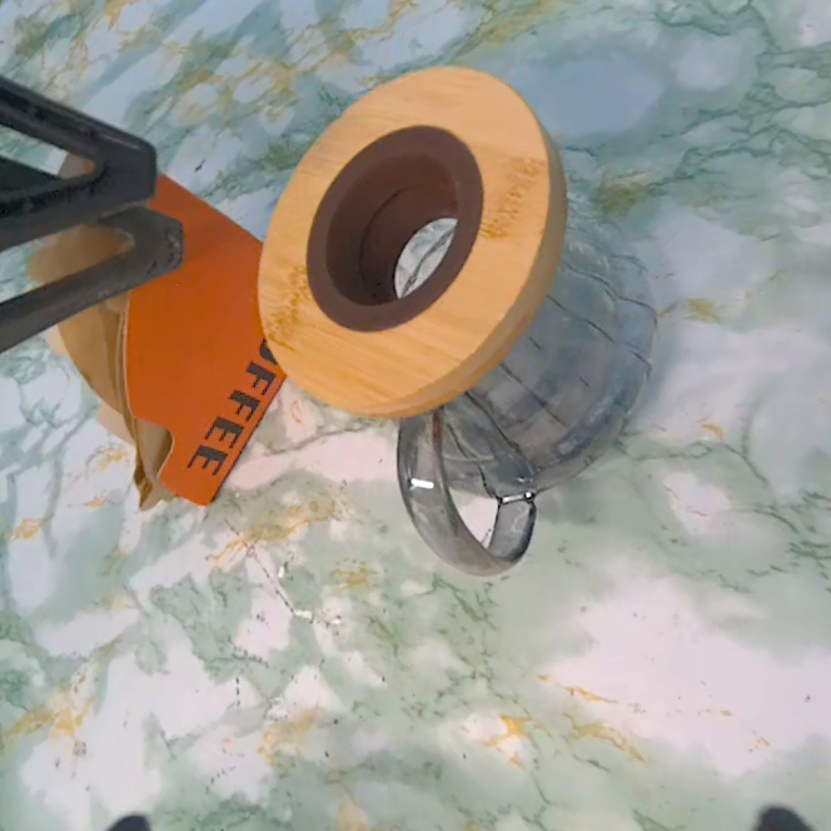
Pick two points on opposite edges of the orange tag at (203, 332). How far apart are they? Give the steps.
Real span ≈ 13.5 cm
Edge pixels: (203, 200), (203, 506)
Span in pixels = 506 − 200 = 306 px
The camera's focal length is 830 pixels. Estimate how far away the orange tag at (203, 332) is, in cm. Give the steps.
Distance from the camera = focal length × real span / span in pixels = 830 × 13.5 / 306 = 36.6 cm
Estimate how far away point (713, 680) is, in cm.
26.0
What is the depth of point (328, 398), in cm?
23.2
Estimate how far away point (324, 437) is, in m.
0.372
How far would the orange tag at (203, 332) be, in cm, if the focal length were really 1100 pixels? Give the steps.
Distance from the camera = focal length × real span / span in pixels = 1100 × 13.5 / 306 = 48.5 cm
